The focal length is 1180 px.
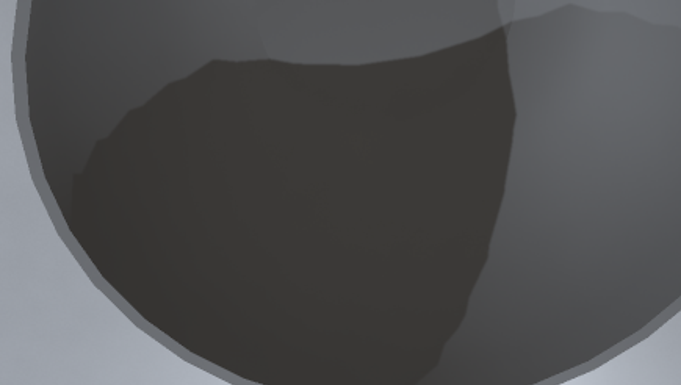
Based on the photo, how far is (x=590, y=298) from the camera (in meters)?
0.297

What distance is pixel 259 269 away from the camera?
30.8cm

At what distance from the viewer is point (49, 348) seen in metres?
0.355

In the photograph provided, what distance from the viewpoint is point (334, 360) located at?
299 millimetres

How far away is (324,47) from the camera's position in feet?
1.019

